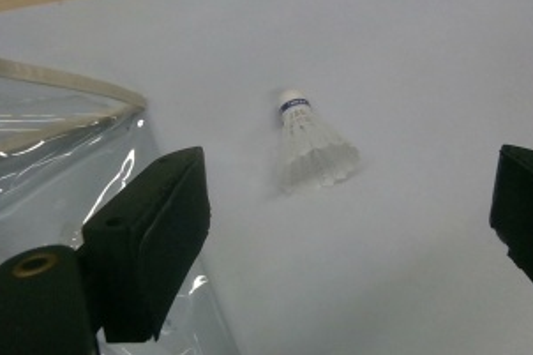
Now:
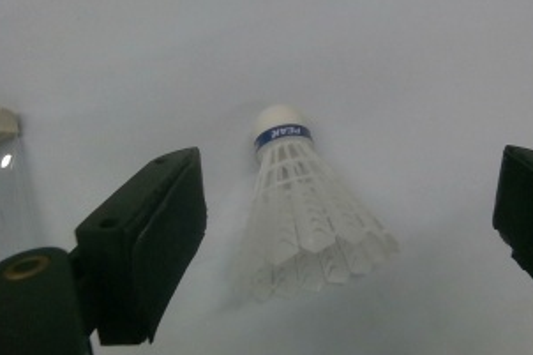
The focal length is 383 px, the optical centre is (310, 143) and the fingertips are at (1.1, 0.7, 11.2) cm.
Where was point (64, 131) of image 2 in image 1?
[170, 106]
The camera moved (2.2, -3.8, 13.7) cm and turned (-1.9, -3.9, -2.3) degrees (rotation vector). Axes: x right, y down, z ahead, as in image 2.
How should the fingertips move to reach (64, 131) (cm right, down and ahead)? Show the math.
In image 1: (170, 106)
Lens distortion: small
Corrected for the turn = (170, 106) rotated by (1.9, 3.9, 2.3) degrees = (200, 89)
Disparity in x = 200 - 64 = 136 px
Pixels from centre = 200 - 310 = -110 px
Depth = (focal length · move right - pixels from centre · move ahead) / disparity = (383 · 2.2 - (-110) · 13.7) / 136 = (842.6 - (-1507)) / 136 = 2349.6 / 136 = 17.3 cm
Right of the camera = (x - centre x) · depth / focal length = (64 - 310) · 17.3 / 383 = -11.1 cm
Down from the camera = (y - centre y) · depth / focal length = (131 - 143) · 17.3 / 383 = -0.5 cm
Offset = (right, down, depth) - fingertips = (-11.1, -0.5, 17.3) - (1.1, 0.7, 11.2) = (-12.2, -1.2, 6.1) cm
Between the fingers? no
